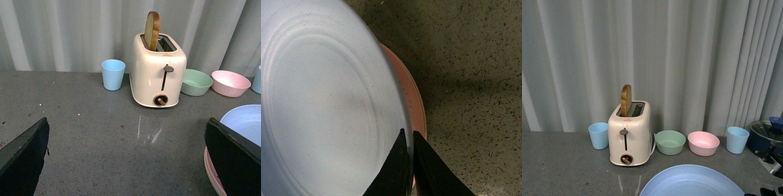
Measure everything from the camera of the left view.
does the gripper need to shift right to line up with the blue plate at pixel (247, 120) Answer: yes
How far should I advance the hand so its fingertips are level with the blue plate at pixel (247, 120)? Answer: 23.8cm
